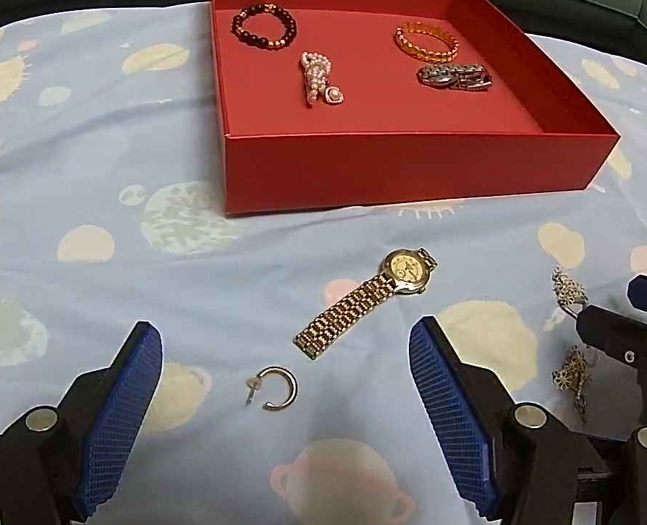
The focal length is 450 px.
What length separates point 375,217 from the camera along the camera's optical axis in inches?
8.77

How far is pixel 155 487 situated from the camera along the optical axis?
0.457 ft

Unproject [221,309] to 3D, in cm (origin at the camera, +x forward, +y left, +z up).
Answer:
(18.5, 4.3, -2.0)

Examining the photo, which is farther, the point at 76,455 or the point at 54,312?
the point at 54,312

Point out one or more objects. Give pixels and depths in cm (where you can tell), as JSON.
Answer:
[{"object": "dark metal bracelet", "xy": [456, 76]}, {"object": "hoop earring", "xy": [275, 387]}, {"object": "gold watch", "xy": [365, 302], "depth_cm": 19.7}, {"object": "dark bead bracelet", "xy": [264, 27]}, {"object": "gold bracelet", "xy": [427, 40]}, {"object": "red tray", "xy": [402, 168], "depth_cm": 20.9}]

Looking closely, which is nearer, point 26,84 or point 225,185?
point 225,185

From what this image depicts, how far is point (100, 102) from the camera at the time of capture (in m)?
0.248

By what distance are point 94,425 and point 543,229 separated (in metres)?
0.244

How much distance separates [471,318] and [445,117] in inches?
6.03

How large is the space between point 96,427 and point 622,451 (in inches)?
4.11

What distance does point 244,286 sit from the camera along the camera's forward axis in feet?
0.632

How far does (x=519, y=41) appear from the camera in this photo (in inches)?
11.80

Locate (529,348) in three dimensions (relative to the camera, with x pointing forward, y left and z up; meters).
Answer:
(0.195, -0.098, -0.042)

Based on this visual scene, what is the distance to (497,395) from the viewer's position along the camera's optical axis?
0.290ft

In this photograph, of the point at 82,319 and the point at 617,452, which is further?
the point at 82,319

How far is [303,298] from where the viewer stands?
19.4 centimetres

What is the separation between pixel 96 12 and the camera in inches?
12.29

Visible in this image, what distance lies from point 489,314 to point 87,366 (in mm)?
178
